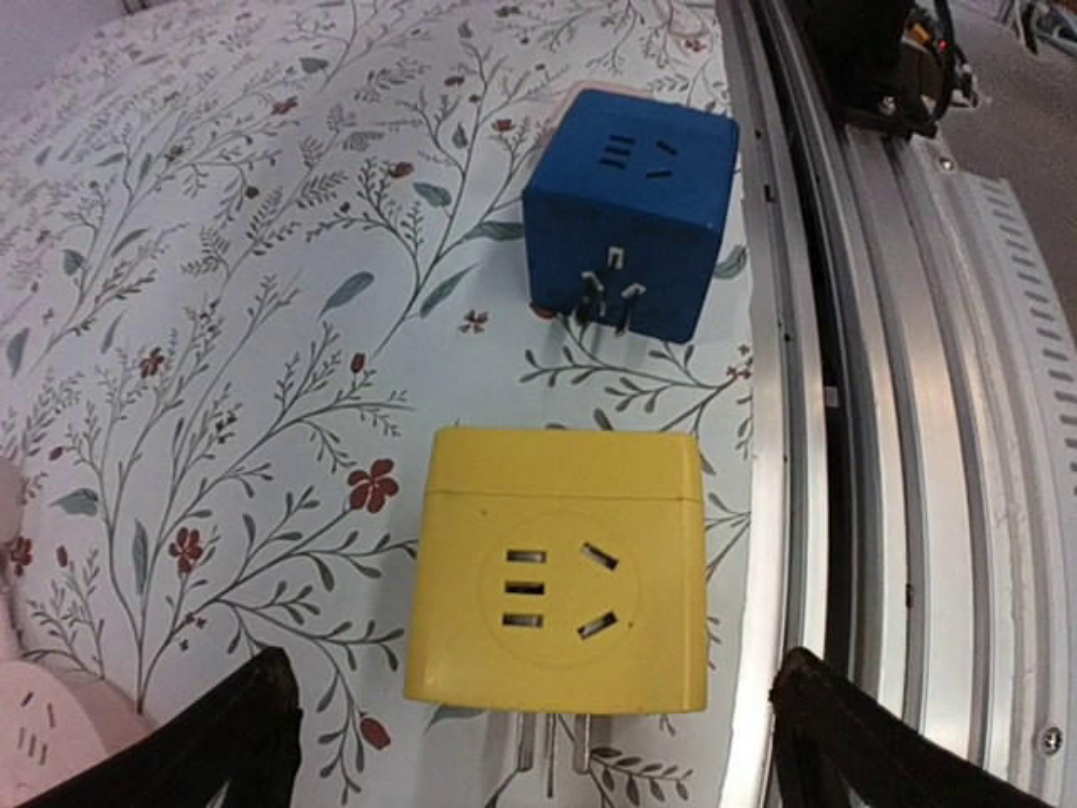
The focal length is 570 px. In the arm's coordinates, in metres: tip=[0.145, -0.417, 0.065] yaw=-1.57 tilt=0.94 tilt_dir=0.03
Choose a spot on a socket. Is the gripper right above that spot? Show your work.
Socket: at (562, 584)
Spot straight below the gripper: (536, 691)
Gap right in the picture ≈ 0.005 m
Gap up in the picture ≈ 0.021 m
Picture right, in the arm's axes = (cos(yaw), sin(yaw)) = (cos(-1.57), sin(-1.57)) = (0.001, -1.000)
Picture up, in the arm's axes = (-sin(yaw), cos(yaw)) = (1.000, 0.001)
Move = gap right × picture right + gap up × picture up = 0.005 × (0.001, -1.000) + 0.021 × (1.000, 0.001) = (0.021, -0.005) m
Goal = tip + move = (0.145, -0.417) + (0.021, -0.005) = (0.166, -0.422) m
Distance to move = √(0.021² + (-0.005)²) = 0.022 m
Lined up (within 0.02 m)? 0.022 ≥ 0.02, so no
